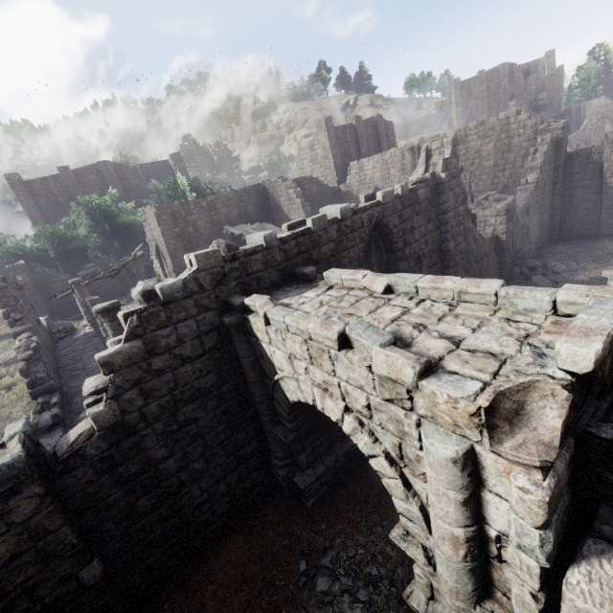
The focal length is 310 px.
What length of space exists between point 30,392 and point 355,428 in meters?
12.8

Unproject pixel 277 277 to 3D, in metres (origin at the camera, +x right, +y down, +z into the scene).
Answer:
(-0.68, -0.68, 7.10)

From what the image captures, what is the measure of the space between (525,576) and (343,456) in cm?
497

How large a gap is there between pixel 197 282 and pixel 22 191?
43647mm

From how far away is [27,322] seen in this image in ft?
46.0

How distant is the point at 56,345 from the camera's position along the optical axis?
65.3 feet

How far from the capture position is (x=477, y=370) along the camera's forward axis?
2.87 metres

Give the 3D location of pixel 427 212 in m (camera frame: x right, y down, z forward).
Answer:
(4.36, -3.40, 11.04)

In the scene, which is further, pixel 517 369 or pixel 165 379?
pixel 165 379

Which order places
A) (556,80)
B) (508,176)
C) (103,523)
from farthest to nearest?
(556,80) > (508,176) > (103,523)

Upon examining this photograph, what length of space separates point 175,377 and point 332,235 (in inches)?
199

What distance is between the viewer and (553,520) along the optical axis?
99.7 inches

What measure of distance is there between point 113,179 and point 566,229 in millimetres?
47674

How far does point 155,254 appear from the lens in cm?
2773

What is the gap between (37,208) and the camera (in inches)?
1415

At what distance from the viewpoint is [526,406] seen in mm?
2568

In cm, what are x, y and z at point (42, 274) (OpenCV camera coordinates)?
(-2295, -279, 2666)

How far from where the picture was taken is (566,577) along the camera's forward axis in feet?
8.32

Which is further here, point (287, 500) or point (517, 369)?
point (287, 500)

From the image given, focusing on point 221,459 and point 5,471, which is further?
point 221,459

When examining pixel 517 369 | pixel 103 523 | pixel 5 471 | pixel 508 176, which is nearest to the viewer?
pixel 517 369

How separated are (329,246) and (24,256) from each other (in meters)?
35.0

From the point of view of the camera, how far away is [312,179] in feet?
106
